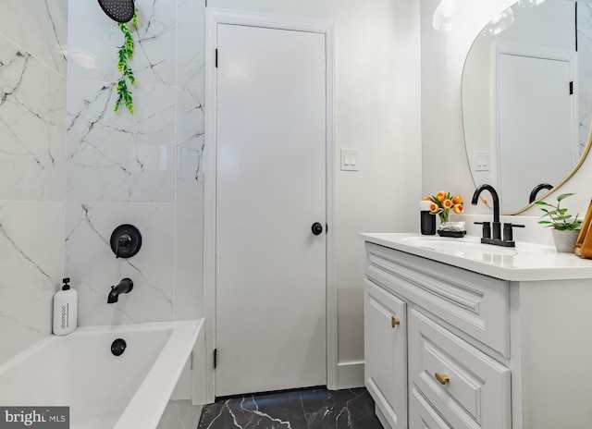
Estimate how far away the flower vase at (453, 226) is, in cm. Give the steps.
Endpoints: (436, 231), (466, 231)
Real span: about 13.9 cm
Apparent span = 466 - 436 = 30 px
Focal length: about 280 px
Distance from the camera = focal length * real span / apparent span = 280 * 13.9 / 30 = 129.7 cm
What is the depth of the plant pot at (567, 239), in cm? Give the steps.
Endpoints: (551, 231), (579, 231)
Real span: about 8.3 cm
Apparent span = 579 - 551 = 28 px
Distance from the camera = focal length * real span / apparent span = 280 * 8.3 / 28 = 83.0 cm
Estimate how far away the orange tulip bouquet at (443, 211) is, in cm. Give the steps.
Endpoints: (444, 191), (444, 236)
Real span: about 22.9 cm
Apparent span = 236 - 191 = 45 px
Distance from the camera = focal length * real span / apparent span = 280 * 22.9 / 45 = 142.5 cm
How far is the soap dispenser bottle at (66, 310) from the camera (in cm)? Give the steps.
Endpoints: (66, 277), (64, 335)
Real span: about 27.6 cm
Apparent span = sqrt((66 - 64)^2 + (335 - 277)^2) = 58 px
Distance from the camera = focal length * real span / apparent span = 280 * 27.6 / 58 = 133.2 cm
